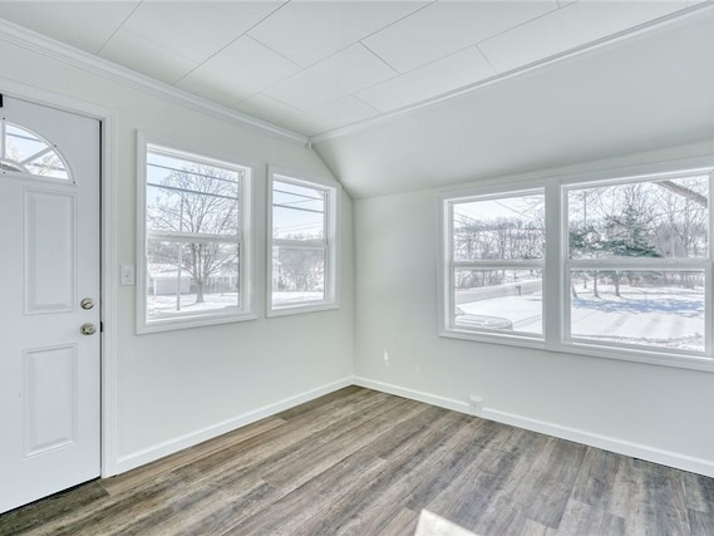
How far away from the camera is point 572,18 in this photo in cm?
186

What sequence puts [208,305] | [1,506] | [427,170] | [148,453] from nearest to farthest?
[1,506]
[148,453]
[208,305]
[427,170]

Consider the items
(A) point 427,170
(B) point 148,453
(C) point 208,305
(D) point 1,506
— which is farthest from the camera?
(A) point 427,170

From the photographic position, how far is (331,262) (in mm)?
3912

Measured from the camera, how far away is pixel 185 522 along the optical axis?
1.85m

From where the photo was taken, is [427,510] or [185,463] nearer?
[427,510]

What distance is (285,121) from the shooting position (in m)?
3.10

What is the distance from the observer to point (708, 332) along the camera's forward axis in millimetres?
2467

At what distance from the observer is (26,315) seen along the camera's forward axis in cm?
194

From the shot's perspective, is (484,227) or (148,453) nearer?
(148,453)

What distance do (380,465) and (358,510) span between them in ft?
1.58

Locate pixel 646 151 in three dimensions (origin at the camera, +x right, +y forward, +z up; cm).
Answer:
(197, 259, 80)

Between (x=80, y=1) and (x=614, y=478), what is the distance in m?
3.90

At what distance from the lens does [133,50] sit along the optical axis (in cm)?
207

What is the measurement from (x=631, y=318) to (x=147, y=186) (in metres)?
3.53

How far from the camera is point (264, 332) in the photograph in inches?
124

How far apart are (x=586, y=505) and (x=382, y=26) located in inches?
110

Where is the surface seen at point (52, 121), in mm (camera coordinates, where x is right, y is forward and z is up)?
(-1725, 2013, 830)

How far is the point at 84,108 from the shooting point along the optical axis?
2110 millimetres

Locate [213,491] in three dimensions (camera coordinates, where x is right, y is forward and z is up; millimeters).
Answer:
(-837, 2117, -1302)

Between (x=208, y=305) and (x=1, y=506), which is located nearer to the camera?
(x=1, y=506)

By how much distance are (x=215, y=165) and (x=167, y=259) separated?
83cm

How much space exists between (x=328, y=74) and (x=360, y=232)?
195 cm
